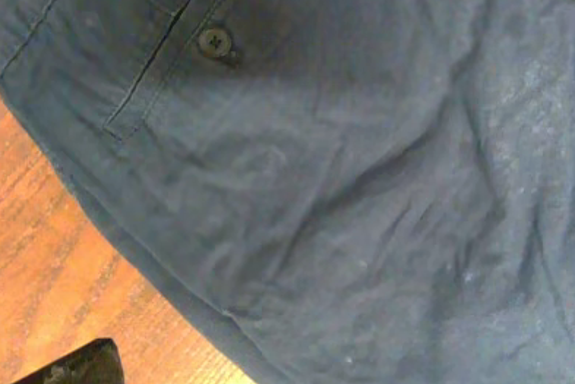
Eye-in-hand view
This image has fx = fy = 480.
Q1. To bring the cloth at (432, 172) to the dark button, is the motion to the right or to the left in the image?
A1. Left

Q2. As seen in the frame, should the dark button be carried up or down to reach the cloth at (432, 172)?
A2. Down

